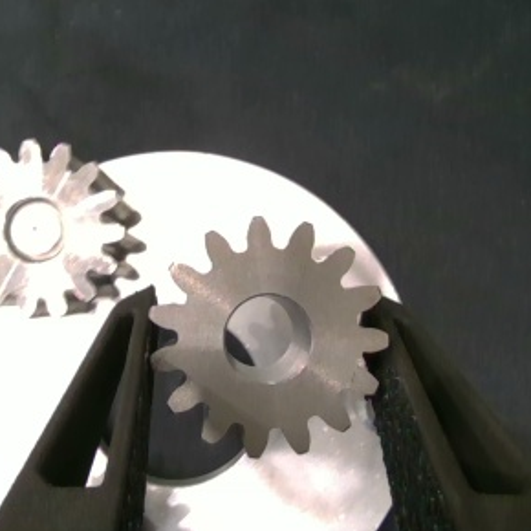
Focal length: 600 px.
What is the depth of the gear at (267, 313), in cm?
10.4
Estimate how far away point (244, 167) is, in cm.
16.0
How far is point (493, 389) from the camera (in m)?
0.172
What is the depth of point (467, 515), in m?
0.074
